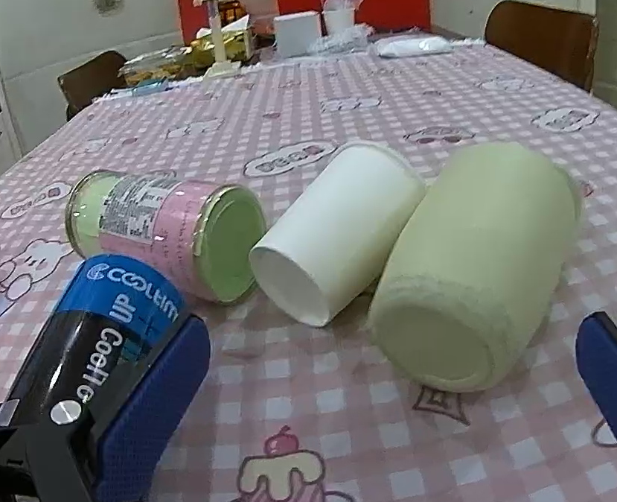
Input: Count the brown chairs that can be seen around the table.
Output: There are two brown chairs.
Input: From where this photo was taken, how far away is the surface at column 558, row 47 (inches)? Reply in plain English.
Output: Looks like 29.5 inches.
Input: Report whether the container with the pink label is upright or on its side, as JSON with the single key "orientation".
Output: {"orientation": "on its side"}
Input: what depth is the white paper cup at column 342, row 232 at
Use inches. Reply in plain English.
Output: 8.9 inches from the camera.
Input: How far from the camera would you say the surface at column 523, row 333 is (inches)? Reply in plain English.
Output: That's 6.4 inches.
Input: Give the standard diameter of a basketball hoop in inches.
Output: 18 inches
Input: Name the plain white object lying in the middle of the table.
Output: a paper cup
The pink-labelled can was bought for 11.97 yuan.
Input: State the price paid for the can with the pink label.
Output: The can with the pink label cost 11.97 yuan.
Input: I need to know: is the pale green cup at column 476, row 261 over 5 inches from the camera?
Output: yes
